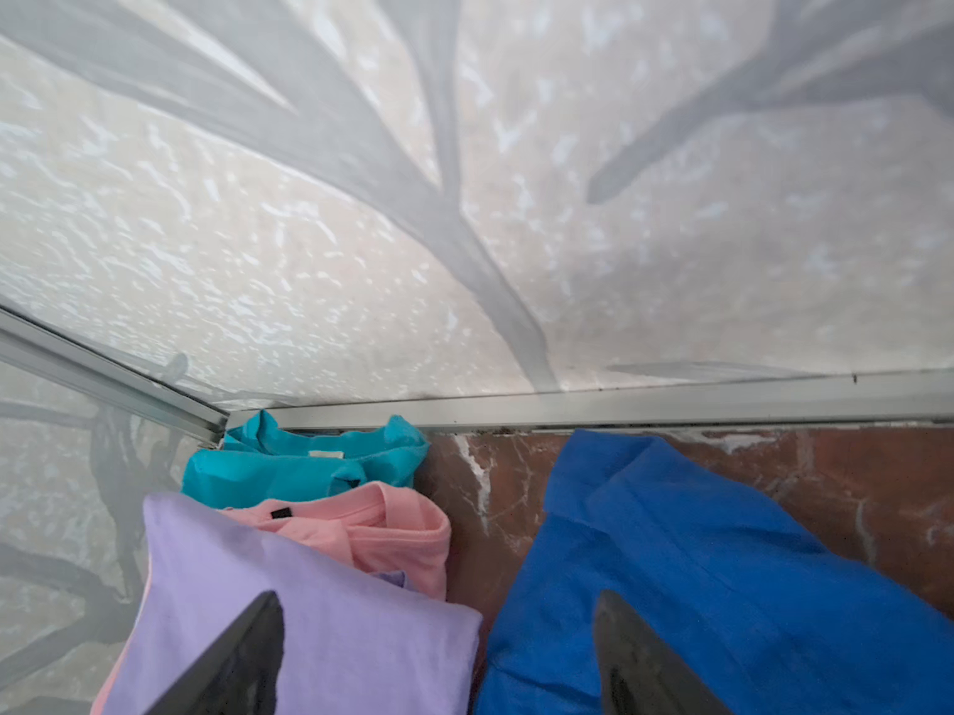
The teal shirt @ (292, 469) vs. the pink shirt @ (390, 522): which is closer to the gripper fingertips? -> the pink shirt
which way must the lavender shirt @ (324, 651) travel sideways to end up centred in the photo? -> right
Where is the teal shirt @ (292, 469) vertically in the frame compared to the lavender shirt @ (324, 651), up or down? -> up
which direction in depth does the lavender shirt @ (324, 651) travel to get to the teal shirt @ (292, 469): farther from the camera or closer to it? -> farther
